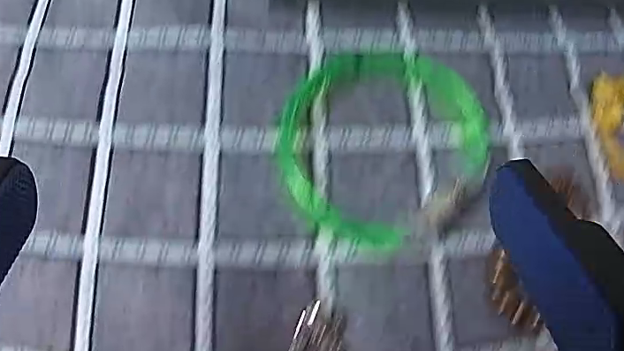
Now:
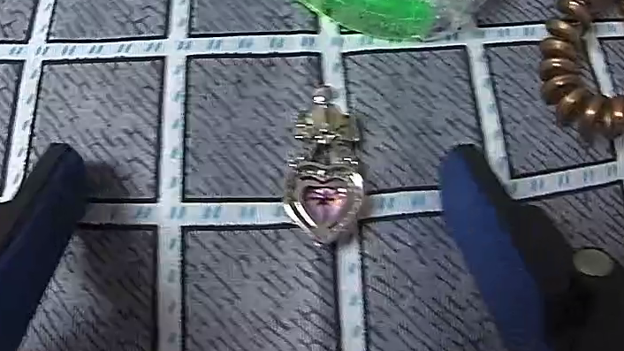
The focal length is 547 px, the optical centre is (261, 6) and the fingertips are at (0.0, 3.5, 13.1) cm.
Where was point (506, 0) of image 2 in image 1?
[466, 214]
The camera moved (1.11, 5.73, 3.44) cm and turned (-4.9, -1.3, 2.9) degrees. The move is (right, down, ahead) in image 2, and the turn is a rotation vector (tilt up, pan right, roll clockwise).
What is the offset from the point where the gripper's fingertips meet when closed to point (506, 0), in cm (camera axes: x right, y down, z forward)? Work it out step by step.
Same point in image 1: (466, 214)
Lens distortion: too large to triangulate
Estimated depth ~ 14.6 cm
Right of the camera ~ 7.0 cm
Down from the camera ~ -0.2 cm
From the fingertips = (right, down, depth) - fingertips = (7.0, -0.2, 14.6) - (0.0, 3.5, 13.1) = (7.0, -3.7, 1.5) cm
Between the fingers? no
